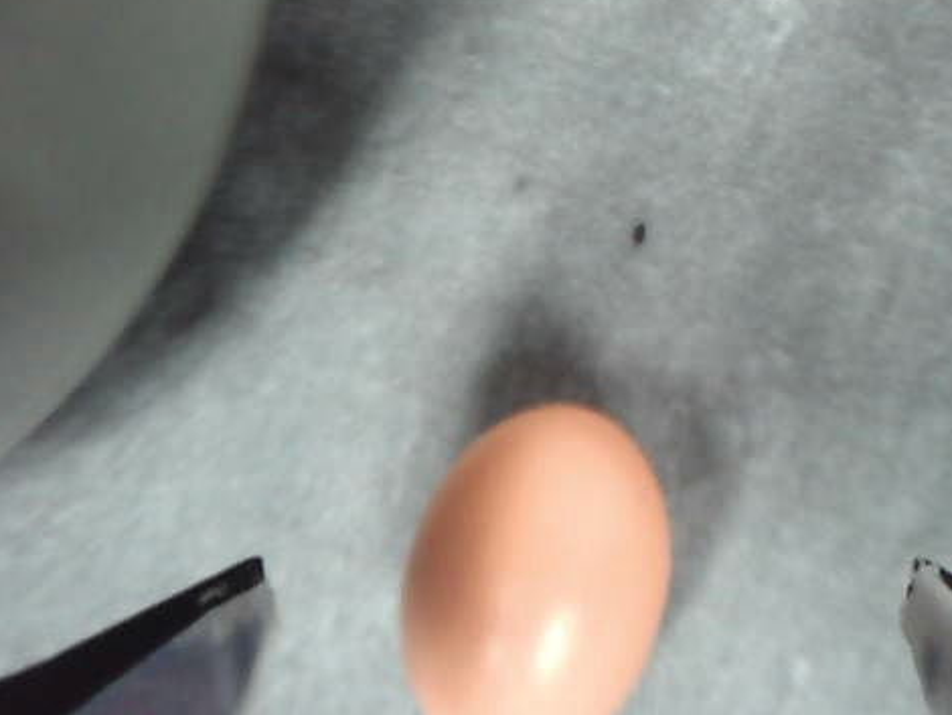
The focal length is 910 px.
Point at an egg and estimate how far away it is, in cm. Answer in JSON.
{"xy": [539, 580], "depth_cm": 13.9}
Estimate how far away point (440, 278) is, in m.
0.176
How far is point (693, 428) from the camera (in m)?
0.172
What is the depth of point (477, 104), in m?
0.174
